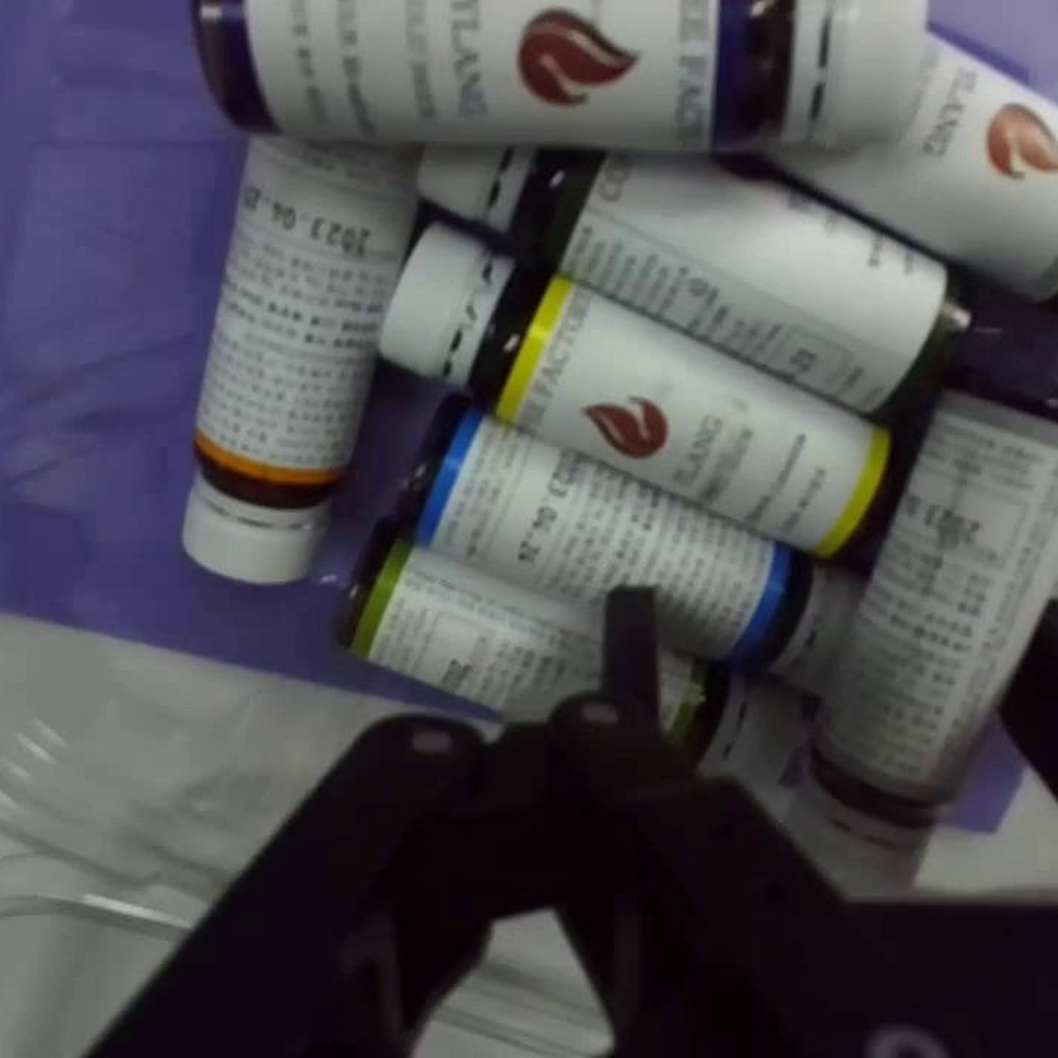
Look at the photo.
- how long the off-white label at (1007, 479) in real life
[cm]
- Around 5.5 centimeters long.
- Find the true width of the off-white label at (1007, 479). [cm]
- Approximately 2.2 centimeters.
- Depth of the off-white label at (1007, 479) from the viewer, in cm?
- That's 14.2 centimeters.
